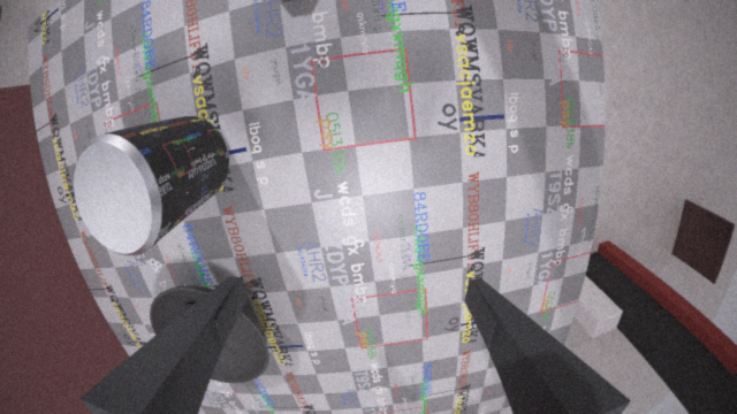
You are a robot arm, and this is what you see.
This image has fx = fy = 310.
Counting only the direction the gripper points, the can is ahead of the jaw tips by 1.8 centimeters.
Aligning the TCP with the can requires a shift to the left.
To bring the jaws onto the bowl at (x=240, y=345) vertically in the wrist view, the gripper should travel 16.4 centimeters down.
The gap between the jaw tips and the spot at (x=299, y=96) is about 15.9 centimeters.
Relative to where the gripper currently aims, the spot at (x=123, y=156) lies 11.9 centimeters to the left and 6.2 centimeters up.
